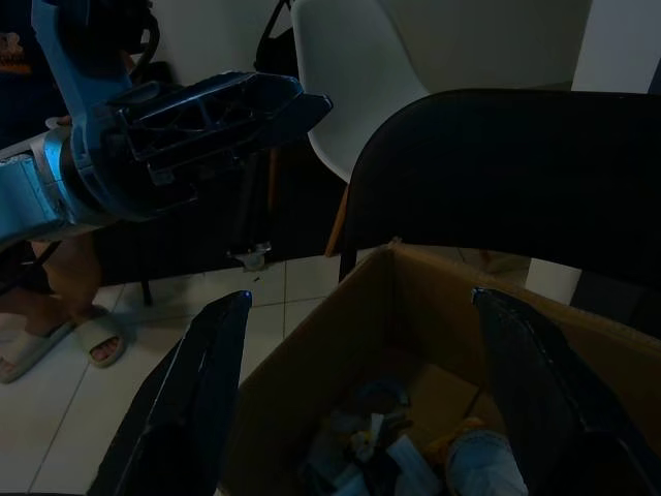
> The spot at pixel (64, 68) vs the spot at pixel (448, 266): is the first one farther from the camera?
No
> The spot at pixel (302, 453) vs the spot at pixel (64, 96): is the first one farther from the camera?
Yes
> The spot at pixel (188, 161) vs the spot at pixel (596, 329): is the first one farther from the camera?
No
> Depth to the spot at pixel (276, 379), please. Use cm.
37.1
